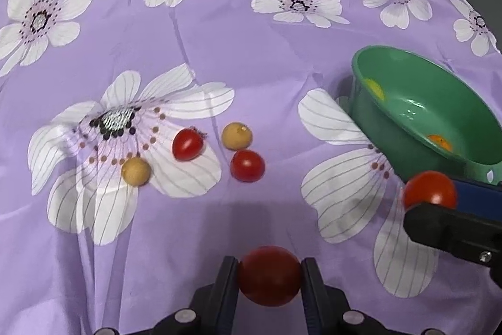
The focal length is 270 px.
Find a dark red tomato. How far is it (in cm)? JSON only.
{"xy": [270, 275], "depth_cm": 10.6}
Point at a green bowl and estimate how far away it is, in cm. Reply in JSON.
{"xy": [471, 116], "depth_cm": 28.3}
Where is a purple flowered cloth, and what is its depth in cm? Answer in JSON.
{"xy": [139, 41], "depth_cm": 35.0}
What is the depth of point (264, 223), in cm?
21.6
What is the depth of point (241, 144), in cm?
24.6
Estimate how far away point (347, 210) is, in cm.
22.7
